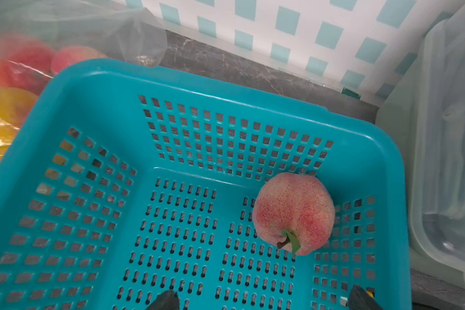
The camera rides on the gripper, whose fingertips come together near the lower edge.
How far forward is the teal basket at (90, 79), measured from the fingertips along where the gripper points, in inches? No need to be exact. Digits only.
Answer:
5
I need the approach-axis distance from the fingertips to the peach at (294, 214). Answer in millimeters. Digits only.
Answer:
91
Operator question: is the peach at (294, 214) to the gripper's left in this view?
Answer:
no
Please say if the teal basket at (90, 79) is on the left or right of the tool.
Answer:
left
